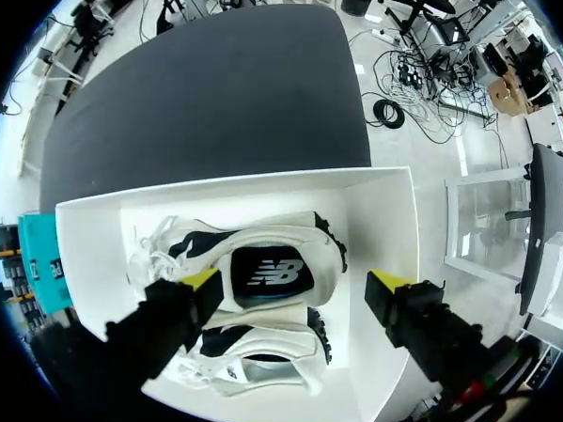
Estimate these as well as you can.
quick q: the shoes near (269,228) under 90 mm from the cam?
nope
how far apart the shoes near (269,228) and the black insole near (273,273)
62 mm
In this picture, how far from the camera is the black insole near (273,273)?
200 mm
